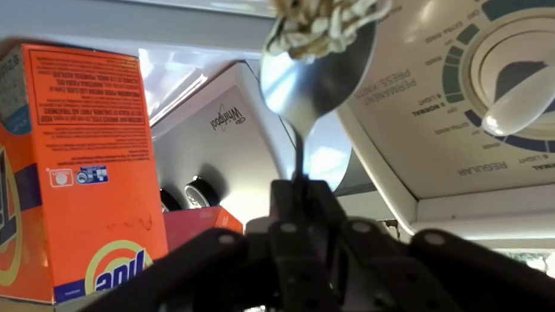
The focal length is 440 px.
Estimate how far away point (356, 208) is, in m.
0.68
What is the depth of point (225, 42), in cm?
38.5
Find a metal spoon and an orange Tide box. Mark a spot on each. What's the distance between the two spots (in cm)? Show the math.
Metal spoon: pixel (306, 89), depth ≈ 14.8 cm
Orange Tide box: pixel (50, 129), depth ≈ 30.9 cm
Offset in the image plane ≈ 14.8 cm
Depth offset = 30.9 - 14.8 = 16.1 cm
Straight-line distance = √(offset in the image plane² + depth offset²) = √(14.8² + 16.1²) = 21.9 cm
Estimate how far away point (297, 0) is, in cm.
13.2
